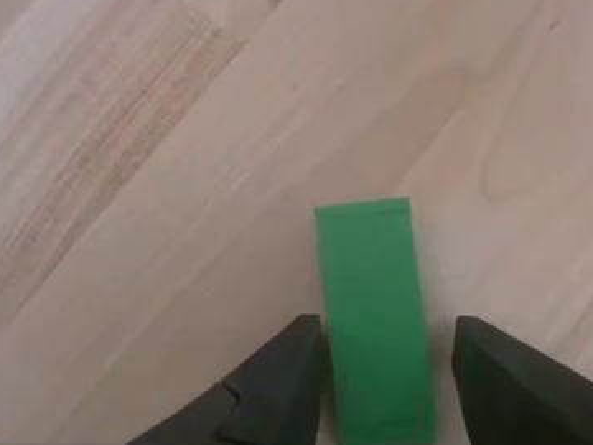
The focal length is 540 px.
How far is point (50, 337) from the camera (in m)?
0.092
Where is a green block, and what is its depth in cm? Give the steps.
Pixel: (368, 256)
Opposite edges: (329, 331), (424, 320)
Apparent size = sqrt((424 - 329)^2 + (331 - 320)^2) = 96 px
Physical size ≈ 1.5 cm
Distance = focal length * physical size / apparent size = 540 * 1.5 / 96 = 8.4 cm
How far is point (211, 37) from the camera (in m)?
0.097
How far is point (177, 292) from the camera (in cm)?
9.2
